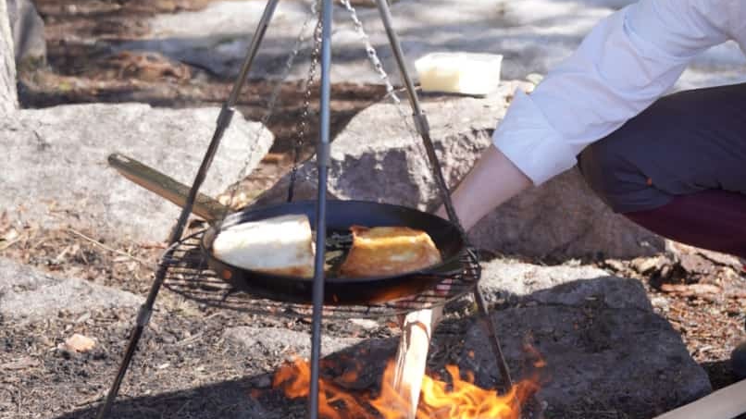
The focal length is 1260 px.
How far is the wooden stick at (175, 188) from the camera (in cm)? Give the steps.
Edges: (108, 160), (224, 218)
Physical size ≈ 30.8 cm
Apparent size = √((224 - 108)² + (218 - 160)²) = 130 px
Distance = focal length × physical size / apparent size = 1260 × 30.8 / 130 = 298.5 cm
